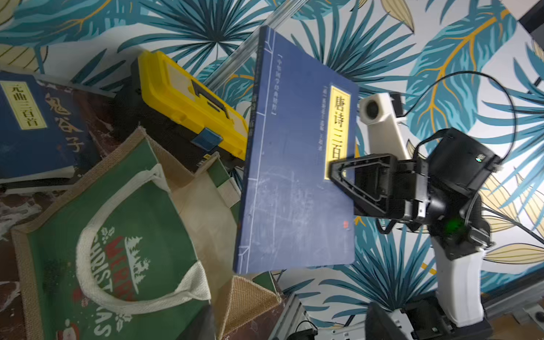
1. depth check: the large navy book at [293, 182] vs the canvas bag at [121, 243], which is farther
canvas bag
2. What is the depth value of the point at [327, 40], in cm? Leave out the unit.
78.0
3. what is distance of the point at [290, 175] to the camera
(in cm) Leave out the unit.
21.6
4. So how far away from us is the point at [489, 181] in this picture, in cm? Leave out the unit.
62.6
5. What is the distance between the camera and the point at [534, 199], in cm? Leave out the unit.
59.3
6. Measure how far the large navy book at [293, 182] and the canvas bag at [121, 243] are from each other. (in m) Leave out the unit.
0.221
